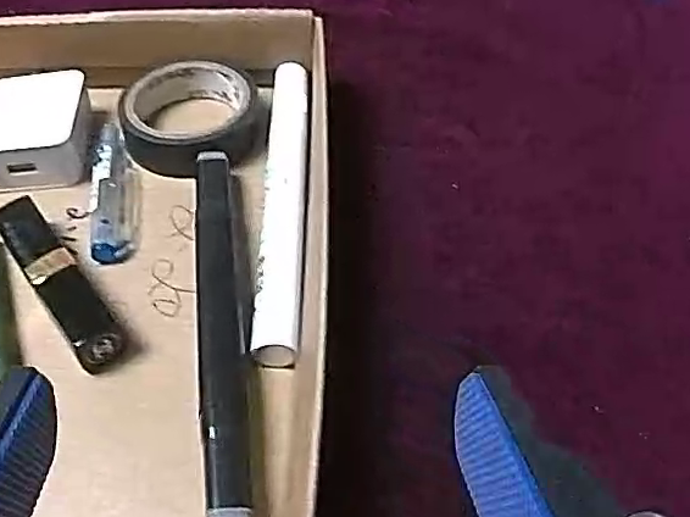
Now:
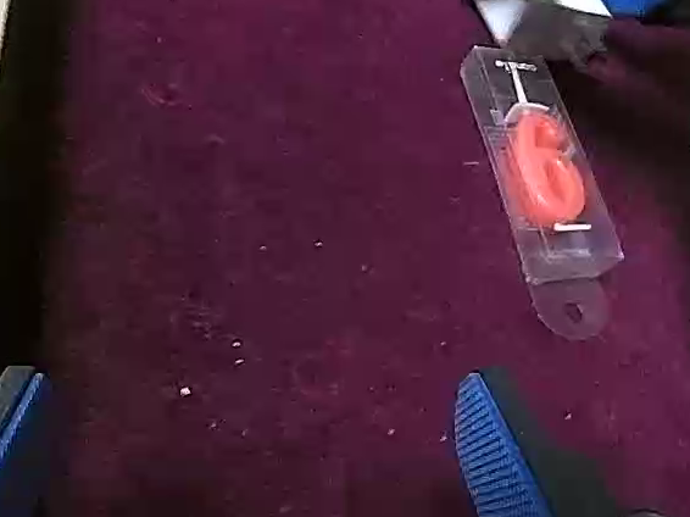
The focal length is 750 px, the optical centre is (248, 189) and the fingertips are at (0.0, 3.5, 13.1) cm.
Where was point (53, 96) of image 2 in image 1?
[365, 291]
